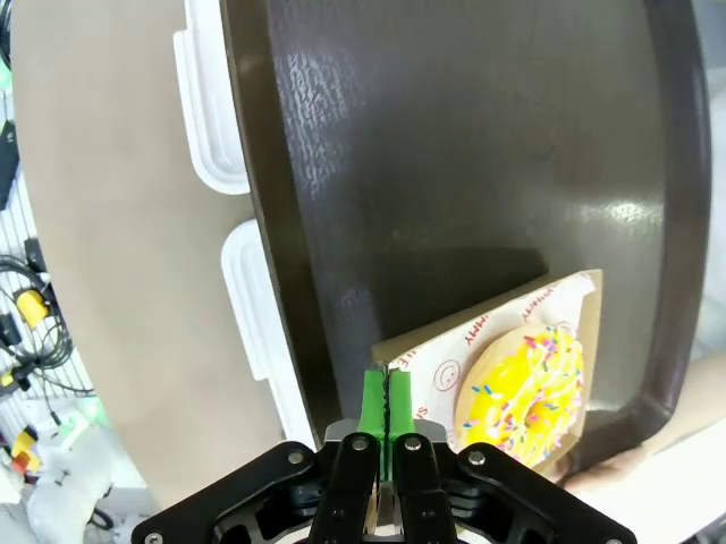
Could you figure out which of the surface at (659,167) and the yellow sprinkled donut @ (528,391) is farther away?
[A] the surface at (659,167)
[B] the yellow sprinkled donut @ (528,391)
[A] the surface at (659,167)

Could you figure out which of the surface at (399,476) and the surface at (533,19) is farther away?
[A] the surface at (399,476)
[B] the surface at (533,19)
[B] the surface at (533,19)

Could you figure out which of the surface at (467,247) and the surface at (100,75) is farther away?
[A] the surface at (100,75)
[B] the surface at (467,247)
[A] the surface at (100,75)

What's the 3D distance the surface at (462,264) to the yellow sprinkled donut @ (528,391)?
[A] 7.5 centimeters
[B] 15.0 centimeters
[A] 7.5 centimeters

i need the depth for the surface at (462,264)
[A] 44.2 centimeters
[B] 21.6 centimeters
[B] 21.6 centimeters

